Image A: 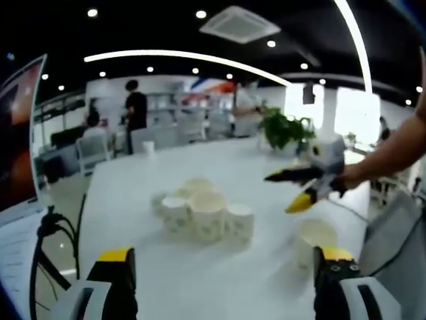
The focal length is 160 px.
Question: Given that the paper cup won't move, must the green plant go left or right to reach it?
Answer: left

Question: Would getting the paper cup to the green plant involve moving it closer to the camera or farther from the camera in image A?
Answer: farther

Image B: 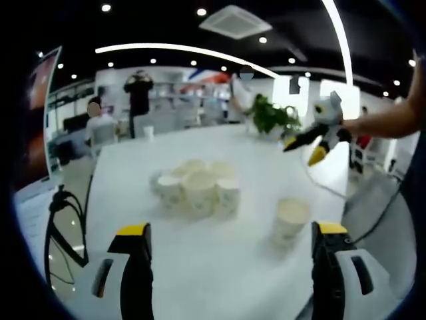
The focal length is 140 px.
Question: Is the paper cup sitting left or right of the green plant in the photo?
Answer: left

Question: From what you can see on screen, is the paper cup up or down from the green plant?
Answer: down

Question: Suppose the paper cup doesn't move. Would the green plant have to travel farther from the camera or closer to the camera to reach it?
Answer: closer

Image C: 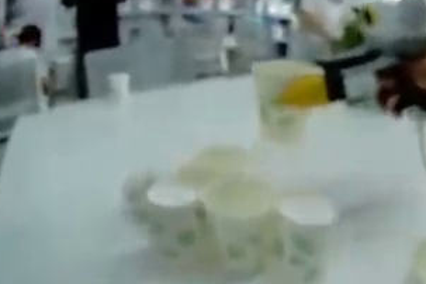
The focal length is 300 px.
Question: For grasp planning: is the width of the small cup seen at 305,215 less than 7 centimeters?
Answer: yes

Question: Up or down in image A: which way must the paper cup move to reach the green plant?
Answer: up

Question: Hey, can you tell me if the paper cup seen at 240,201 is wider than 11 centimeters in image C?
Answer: no

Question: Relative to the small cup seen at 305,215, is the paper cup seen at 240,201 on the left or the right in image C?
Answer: left

